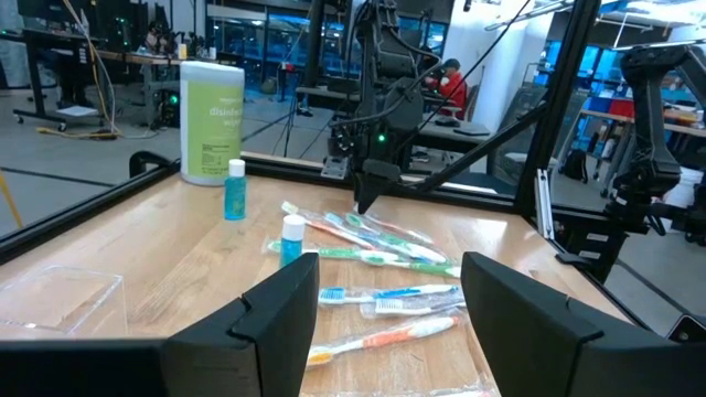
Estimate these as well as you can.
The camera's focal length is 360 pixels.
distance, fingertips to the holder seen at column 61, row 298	14.7 in
